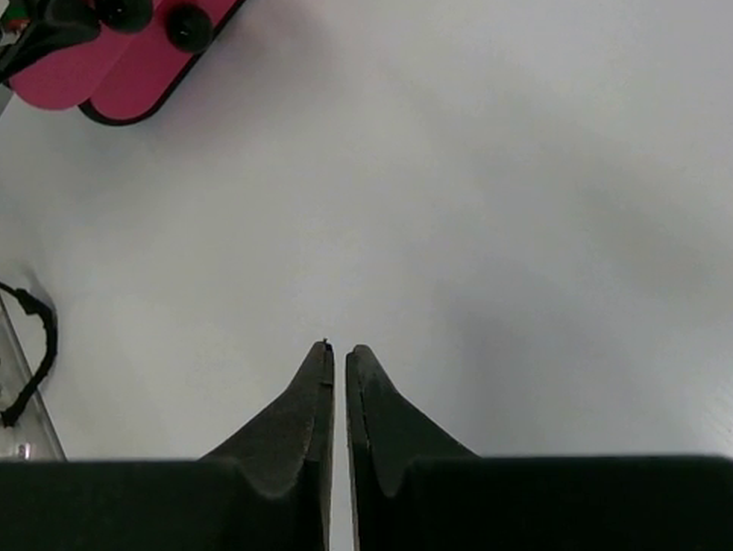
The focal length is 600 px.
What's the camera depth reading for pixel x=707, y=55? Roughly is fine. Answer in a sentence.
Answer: That's 26 cm.
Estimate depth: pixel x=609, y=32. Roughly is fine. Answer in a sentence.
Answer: That's 28 cm.
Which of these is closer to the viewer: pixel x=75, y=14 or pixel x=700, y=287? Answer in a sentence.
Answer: I'd say pixel x=700, y=287.
